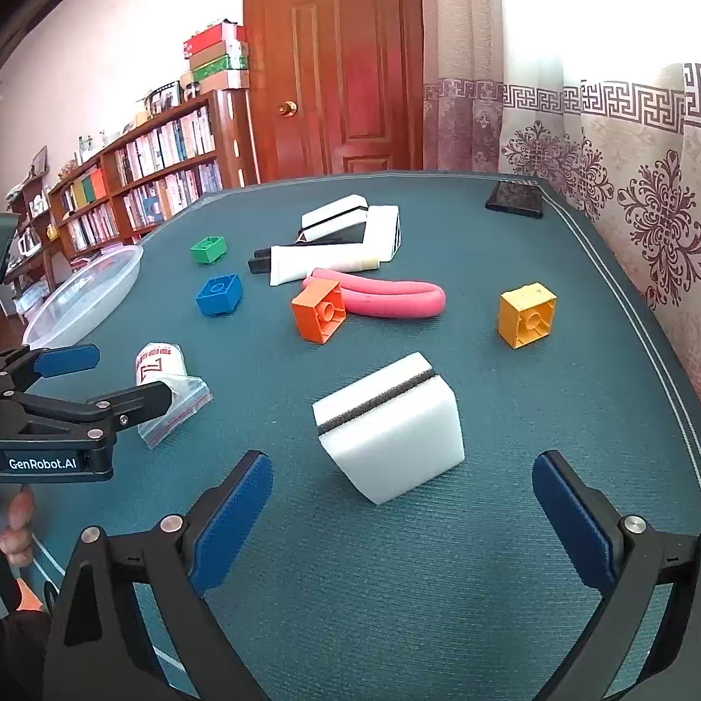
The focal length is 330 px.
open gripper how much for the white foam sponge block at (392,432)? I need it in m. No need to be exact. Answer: 0.05 metres
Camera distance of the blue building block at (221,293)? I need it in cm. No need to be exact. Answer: 24 centimetres
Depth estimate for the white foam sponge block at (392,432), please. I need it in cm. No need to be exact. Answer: 11 centimetres
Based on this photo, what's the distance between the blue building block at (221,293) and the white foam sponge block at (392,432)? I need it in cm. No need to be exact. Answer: 21 centimetres
